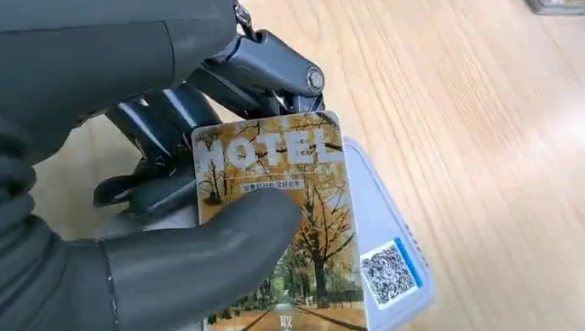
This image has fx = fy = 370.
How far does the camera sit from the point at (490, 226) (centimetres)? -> about 21.6 centimetres
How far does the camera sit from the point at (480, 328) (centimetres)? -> about 18.4 centimetres
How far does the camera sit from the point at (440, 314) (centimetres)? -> about 17.9 centimetres
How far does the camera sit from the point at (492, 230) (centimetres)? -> about 21.6 centimetres
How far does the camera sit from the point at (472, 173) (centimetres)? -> about 23.2 centimetres
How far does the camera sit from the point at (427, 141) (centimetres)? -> about 23.0 centimetres
